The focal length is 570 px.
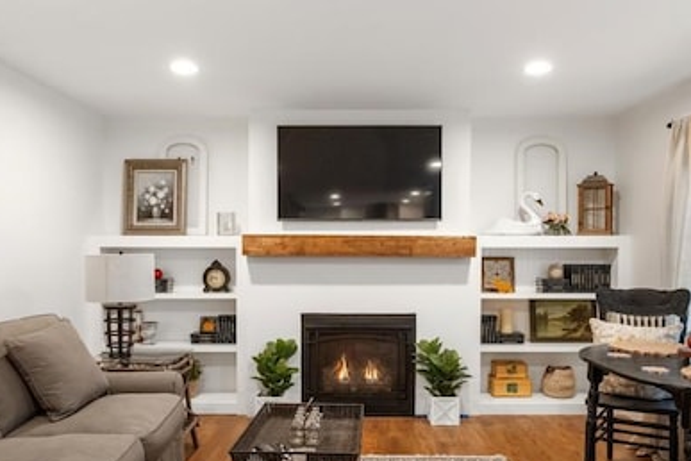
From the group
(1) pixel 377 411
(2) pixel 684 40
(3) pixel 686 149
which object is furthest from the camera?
(1) pixel 377 411

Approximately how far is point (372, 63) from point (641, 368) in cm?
225

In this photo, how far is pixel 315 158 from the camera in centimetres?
450

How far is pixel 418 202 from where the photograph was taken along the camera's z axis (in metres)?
4.50

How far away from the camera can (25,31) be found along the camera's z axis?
119 inches

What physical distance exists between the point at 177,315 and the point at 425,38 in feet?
10.0

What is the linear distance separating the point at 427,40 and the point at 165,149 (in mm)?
2669

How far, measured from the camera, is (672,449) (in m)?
3.03

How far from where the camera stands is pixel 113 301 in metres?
3.49

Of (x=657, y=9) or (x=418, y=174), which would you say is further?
(x=418, y=174)

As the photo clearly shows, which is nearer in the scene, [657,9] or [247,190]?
[657,9]

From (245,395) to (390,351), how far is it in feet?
3.97

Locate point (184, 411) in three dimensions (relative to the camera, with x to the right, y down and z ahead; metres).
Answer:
(-0.89, 1.00, 3.06)

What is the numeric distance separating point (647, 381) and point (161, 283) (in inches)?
144

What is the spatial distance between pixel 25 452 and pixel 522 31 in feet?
9.79

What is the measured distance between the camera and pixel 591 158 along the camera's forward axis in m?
4.85

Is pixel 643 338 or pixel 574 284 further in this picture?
pixel 574 284

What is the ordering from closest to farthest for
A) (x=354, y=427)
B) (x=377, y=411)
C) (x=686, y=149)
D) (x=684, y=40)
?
(x=354, y=427), (x=684, y=40), (x=686, y=149), (x=377, y=411)

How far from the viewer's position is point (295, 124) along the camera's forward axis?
14.9 feet

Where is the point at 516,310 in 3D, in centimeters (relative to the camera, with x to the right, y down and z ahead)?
(146, 69, 478)

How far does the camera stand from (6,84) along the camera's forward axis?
3.52m

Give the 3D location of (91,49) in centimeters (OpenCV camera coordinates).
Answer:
(-143, -101, 327)

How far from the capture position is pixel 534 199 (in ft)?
15.4
